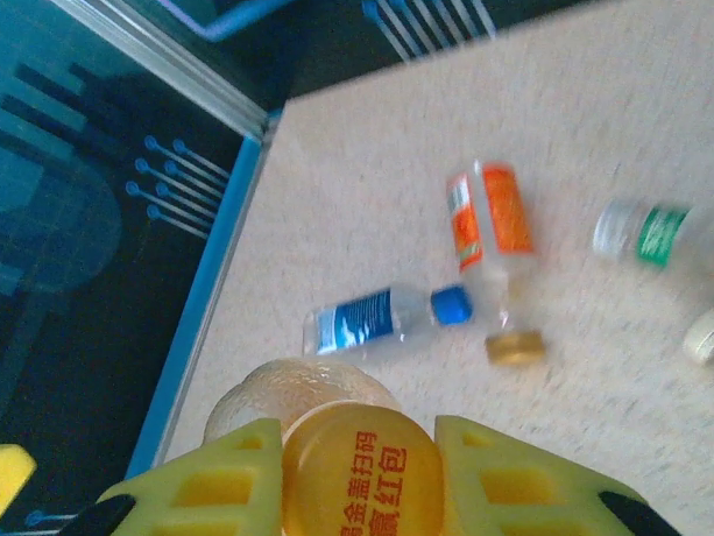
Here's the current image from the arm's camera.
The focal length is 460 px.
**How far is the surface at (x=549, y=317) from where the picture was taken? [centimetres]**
Measured from the camera, the surface at (x=549, y=317) is 34.6 cm away.

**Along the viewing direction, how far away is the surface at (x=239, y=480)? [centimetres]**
From the lens, the surface at (x=239, y=480) is about 7.0 cm away.

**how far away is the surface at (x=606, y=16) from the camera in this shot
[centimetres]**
Measured from the camera, the surface at (x=606, y=16) is 41.0 cm away.

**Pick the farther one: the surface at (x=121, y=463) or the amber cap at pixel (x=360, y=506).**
Seen from the camera, of the surface at (x=121, y=463) and the amber cap at pixel (x=360, y=506) the further one is the surface at (x=121, y=463).

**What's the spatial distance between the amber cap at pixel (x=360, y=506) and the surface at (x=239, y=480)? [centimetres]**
Measured point to point, the amber cap at pixel (x=360, y=506) and the surface at (x=239, y=480) are 2.0 cm apart.

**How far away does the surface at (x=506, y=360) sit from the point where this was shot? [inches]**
In this image, the depth of the surface at (x=506, y=360) is roughly 13.0 in.

